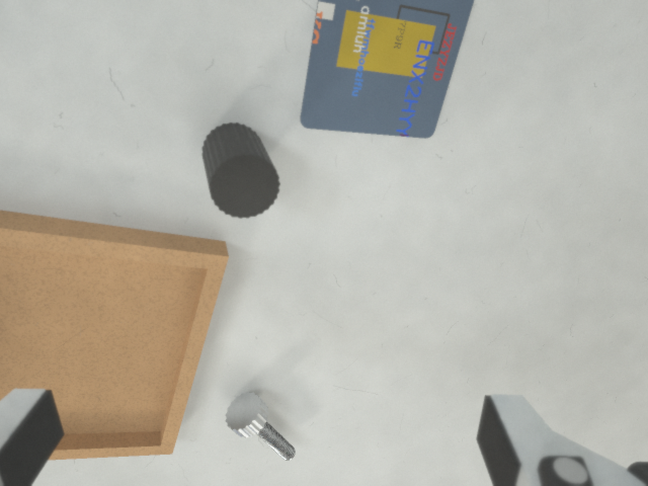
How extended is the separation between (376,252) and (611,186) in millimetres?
122

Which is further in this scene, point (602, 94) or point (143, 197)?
point (602, 94)

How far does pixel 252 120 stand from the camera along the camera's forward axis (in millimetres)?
159

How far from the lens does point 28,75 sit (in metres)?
0.134

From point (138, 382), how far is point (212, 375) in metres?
0.032

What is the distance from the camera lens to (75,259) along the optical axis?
16.4 centimetres

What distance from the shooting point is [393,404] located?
0.271 m

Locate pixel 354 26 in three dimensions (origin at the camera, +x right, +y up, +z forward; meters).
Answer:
(0.010, 0.070, 0.152)

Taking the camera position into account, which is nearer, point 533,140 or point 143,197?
point 143,197

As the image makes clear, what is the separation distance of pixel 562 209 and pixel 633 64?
0.067m

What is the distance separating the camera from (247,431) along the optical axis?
0.708 ft

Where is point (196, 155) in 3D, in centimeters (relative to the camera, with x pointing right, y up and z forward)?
(-4.3, 3.0, 16.0)

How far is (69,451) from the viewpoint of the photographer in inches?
7.92

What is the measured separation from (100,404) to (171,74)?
14.4 centimetres

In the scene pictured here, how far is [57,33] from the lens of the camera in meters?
0.131

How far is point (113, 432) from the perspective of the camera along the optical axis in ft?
0.702
